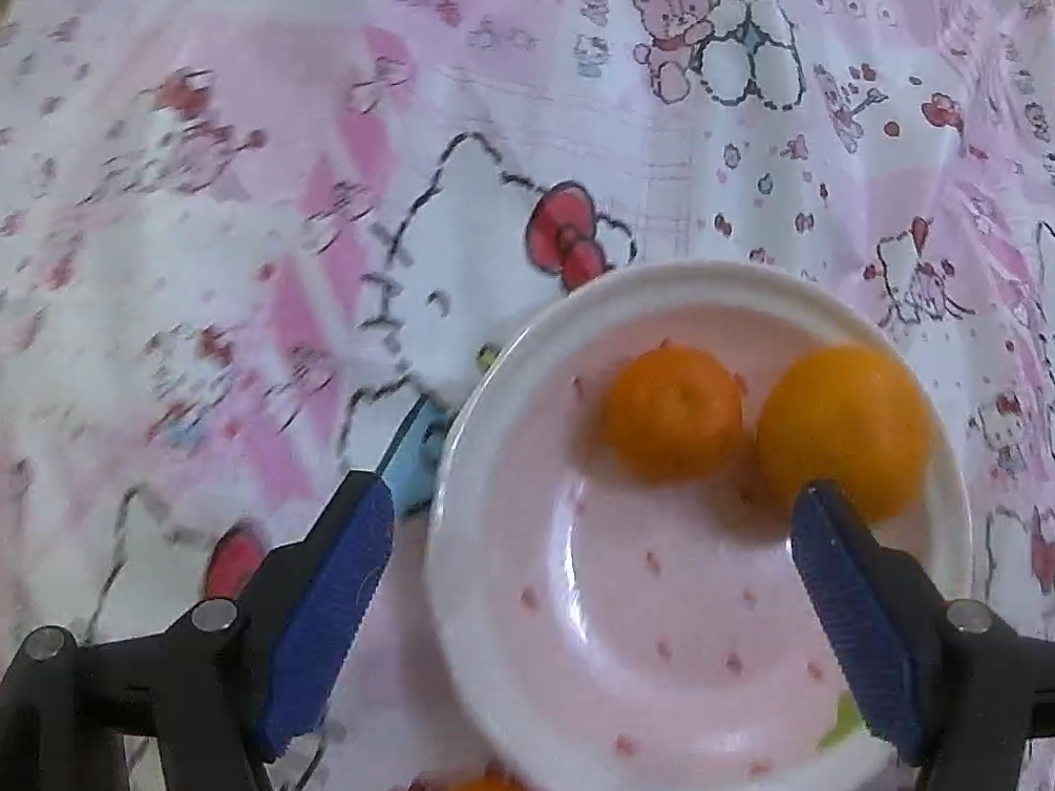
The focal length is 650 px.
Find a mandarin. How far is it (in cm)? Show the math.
Position in the image: (671, 411)
Edge pixels: (669, 342), (669, 484)
Size in pixels = 484 - 342 = 142 px
Real size ≈ 4.5 cm
Depth = focal length × real size / size in pixels = 650 × 4.5 / 142 = 20.6 cm
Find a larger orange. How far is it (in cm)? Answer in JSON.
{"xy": [844, 431], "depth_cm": 19.0}
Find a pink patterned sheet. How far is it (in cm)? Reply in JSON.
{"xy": [480, 62], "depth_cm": 24.1}
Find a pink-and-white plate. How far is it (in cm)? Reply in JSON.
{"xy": [671, 704], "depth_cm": 18.8}
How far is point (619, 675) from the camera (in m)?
0.188
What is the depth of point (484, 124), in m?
0.234
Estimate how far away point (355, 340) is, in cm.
19.0
